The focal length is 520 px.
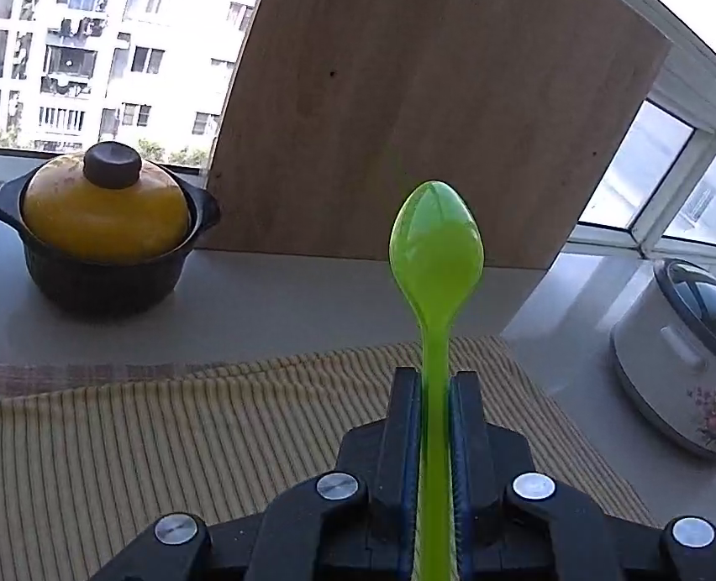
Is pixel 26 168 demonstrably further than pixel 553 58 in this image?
No

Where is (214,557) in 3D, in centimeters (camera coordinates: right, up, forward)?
(-2.3, -4.1, 7.1)

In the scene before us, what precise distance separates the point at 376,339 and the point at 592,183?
431mm

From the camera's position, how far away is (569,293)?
0.760 m

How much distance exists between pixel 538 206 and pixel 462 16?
0.319 metres

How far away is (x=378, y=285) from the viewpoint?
1.938 feet

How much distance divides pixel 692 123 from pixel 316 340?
2.897 ft

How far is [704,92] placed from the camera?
2.397 ft

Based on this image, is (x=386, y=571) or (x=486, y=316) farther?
(x=486, y=316)

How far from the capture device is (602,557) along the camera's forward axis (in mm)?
60

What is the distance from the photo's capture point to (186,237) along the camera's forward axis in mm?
413

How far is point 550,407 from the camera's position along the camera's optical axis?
20.54 inches

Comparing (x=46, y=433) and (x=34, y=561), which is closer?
(x=34, y=561)

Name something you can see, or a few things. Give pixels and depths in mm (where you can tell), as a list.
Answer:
- yellow lid (106, 236): 355 mm
- floral rice cooker (708, 371): 470 mm
- leaning wooden board (429, 59): 476 mm
- green plastic spoon (435, 261): 131 mm
- striped cloth (9, 520)

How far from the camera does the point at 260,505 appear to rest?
330 millimetres

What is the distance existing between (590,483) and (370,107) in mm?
433

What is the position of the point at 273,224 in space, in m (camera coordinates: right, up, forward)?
(-0.089, 0.068, 0.537)

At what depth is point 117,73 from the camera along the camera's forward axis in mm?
464
